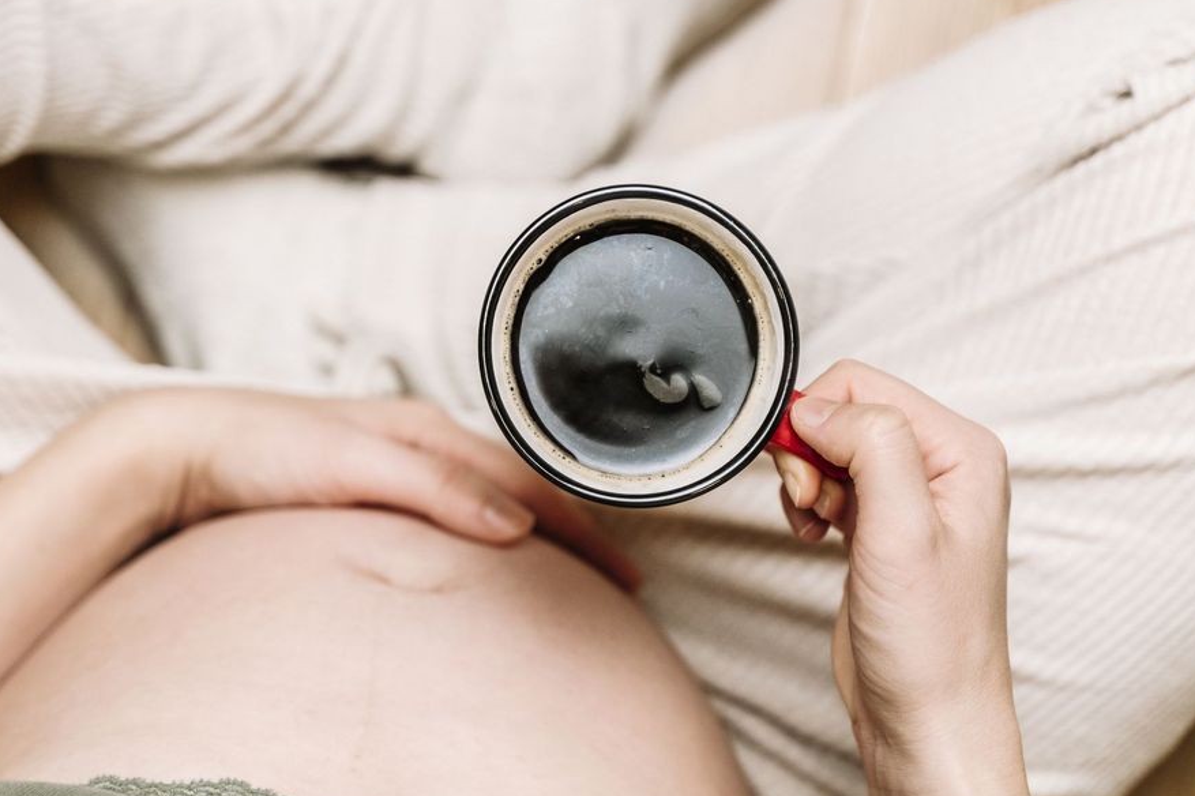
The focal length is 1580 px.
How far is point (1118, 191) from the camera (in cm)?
51.1
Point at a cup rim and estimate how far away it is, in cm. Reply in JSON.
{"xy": [777, 307], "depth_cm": 41.4}
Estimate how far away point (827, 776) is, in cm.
59.1
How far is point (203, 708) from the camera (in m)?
0.482
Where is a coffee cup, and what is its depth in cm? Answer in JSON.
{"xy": [639, 345], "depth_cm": 42.1}
